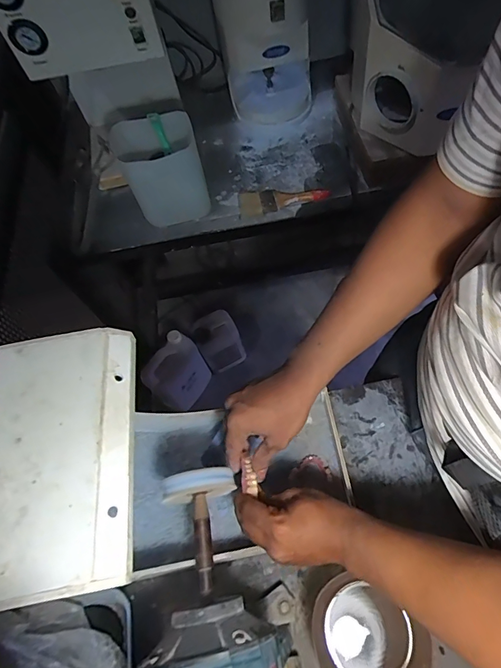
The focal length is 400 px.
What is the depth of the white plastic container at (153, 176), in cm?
82.6
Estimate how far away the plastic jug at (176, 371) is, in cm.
130.0
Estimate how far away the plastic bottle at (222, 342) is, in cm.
138.5
